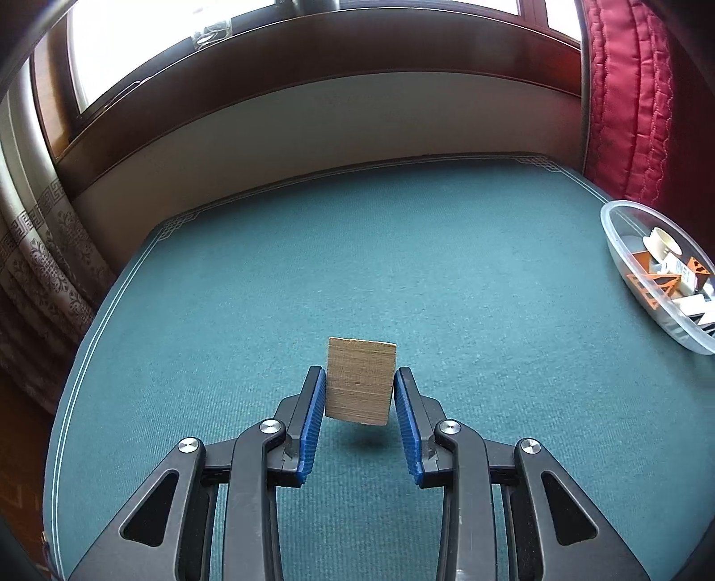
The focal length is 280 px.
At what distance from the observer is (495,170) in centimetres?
34.2

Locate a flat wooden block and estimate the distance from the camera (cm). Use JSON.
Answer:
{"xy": [360, 380], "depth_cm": 11.5}

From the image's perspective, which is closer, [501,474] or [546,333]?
[501,474]

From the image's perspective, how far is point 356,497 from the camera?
0.359 feet

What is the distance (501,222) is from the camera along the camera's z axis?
0.806ft

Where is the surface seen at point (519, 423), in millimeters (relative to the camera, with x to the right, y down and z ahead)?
(87, 65, 119)

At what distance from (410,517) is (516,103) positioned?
566 millimetres

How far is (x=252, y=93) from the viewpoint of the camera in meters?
0.296

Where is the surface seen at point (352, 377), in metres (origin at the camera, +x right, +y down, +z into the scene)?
(-0.002, 0.032, 0.116)

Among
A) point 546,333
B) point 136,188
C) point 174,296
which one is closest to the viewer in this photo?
point 546,333

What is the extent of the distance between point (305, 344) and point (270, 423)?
0.101 m

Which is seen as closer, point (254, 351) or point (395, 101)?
point (254, 351)

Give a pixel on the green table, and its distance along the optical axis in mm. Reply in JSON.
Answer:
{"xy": [268, 277], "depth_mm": 236}

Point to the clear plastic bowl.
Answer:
[624,254]

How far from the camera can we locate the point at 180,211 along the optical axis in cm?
41.7

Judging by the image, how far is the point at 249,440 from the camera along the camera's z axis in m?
0.070

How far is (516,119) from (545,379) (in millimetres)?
467

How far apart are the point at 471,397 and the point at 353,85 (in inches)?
16.43

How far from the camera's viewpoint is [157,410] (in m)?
0.152

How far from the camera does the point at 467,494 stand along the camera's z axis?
50mm

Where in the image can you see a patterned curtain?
(40, 250)
